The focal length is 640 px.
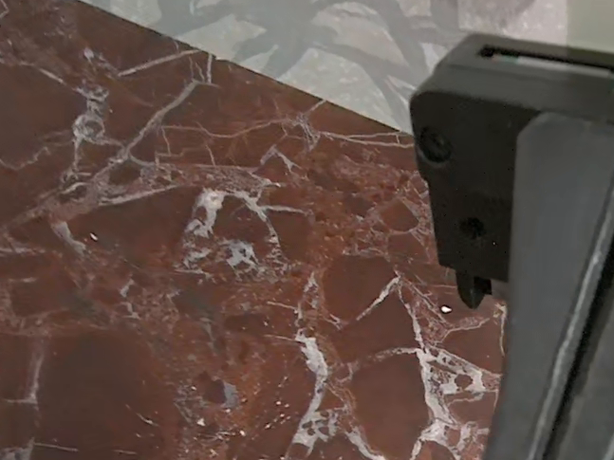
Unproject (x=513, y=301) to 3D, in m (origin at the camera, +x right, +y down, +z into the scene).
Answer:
(0.031, 0.010, 0.093)

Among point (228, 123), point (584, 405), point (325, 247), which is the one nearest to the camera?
point (584, 405)

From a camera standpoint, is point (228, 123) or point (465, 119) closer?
point (465, 119)

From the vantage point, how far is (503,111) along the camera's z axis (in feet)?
0.387

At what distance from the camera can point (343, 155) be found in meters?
0.624

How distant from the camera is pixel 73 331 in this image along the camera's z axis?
1.520 feet

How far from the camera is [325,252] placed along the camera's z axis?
53.7cm

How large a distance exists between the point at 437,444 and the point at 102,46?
1.484 ft

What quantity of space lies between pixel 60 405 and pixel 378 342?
0.197 m

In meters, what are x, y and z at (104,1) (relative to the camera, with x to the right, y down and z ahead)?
(-0.184, -0.206, 0.796)

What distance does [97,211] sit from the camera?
539 millimetres

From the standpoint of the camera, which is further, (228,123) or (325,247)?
(228,123)

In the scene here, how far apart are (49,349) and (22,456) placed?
0.227 ft

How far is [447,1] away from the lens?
0.649 metres

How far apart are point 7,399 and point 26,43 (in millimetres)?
335

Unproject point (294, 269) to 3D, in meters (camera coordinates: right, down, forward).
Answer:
(-0.005, 0.030, 0.519)

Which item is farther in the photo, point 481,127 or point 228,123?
point 228,123

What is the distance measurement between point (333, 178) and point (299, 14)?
0.639ft

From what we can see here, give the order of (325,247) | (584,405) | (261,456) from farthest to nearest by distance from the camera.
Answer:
(325,247) > (261,456) > (584,405)

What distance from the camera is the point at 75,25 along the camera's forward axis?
695mm

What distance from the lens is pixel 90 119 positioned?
60.9 cm

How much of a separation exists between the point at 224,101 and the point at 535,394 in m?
0.591

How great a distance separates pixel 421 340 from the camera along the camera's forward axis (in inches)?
18.95
